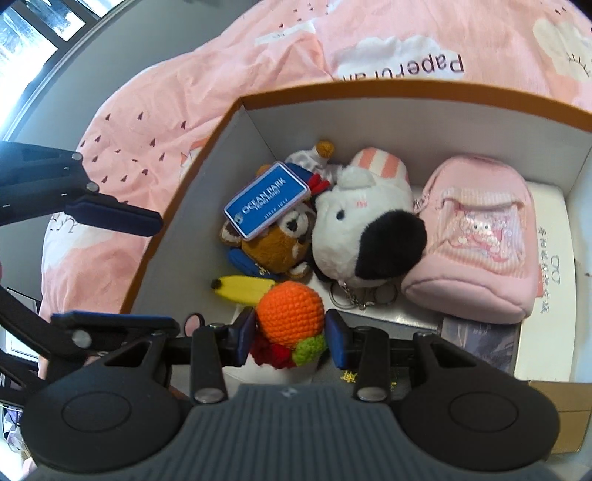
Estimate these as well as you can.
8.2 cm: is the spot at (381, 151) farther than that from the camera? yes
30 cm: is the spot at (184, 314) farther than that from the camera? no
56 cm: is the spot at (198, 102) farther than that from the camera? no
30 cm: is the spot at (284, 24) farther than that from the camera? yes
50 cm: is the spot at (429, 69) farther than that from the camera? no
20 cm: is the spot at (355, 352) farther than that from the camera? no
